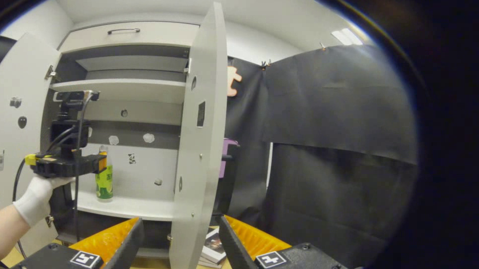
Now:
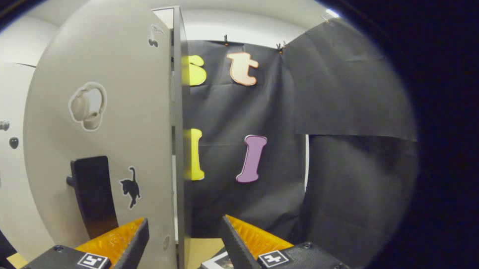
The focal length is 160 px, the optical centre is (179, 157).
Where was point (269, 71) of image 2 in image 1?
[249, 85]
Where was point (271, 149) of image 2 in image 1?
[240, 152]
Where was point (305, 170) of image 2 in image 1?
[267, 171]
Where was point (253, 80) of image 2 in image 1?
[234, 91]
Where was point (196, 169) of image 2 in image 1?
hidden
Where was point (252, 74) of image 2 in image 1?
[234, 86]
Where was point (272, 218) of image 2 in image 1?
[239, 211]
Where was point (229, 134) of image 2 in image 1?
hidden
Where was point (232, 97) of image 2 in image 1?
hidden
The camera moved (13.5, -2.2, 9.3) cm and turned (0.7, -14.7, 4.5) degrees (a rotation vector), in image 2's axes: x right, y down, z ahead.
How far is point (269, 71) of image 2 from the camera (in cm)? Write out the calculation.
Match in image 1: (249, 85)
Lens distortion: too large to triangulate
Depth by eye ≈ 72.0 cm
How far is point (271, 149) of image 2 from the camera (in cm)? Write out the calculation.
Match in image 1: (240, 152)
Lens distortion: too large to triangulate
Depth by eye ≈ 78.1 cm
